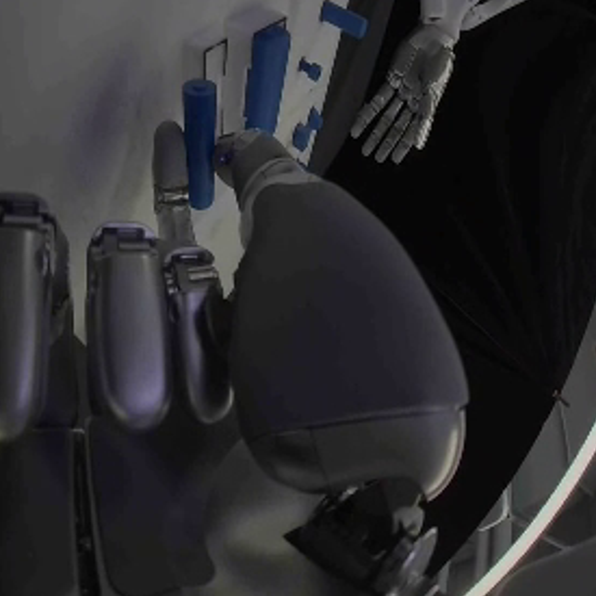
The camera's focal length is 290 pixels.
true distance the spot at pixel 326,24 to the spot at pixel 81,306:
0.294 m
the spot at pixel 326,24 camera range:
0.241 m
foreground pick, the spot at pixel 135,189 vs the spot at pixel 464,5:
The spot at pixel 135,189
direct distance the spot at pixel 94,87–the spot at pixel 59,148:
0.025 m
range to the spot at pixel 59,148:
0.081 m
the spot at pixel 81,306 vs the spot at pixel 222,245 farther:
The spot at pixel 222,245
